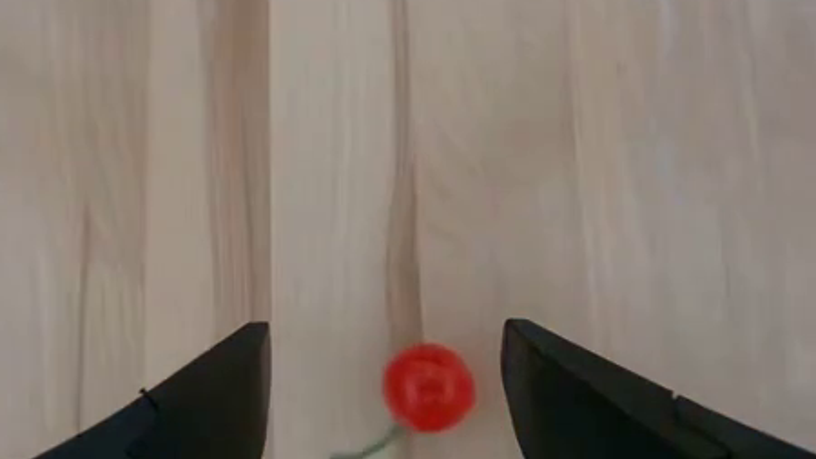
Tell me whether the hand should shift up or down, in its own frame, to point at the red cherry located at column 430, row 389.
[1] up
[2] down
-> 2
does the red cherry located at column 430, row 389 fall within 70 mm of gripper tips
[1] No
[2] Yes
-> 2
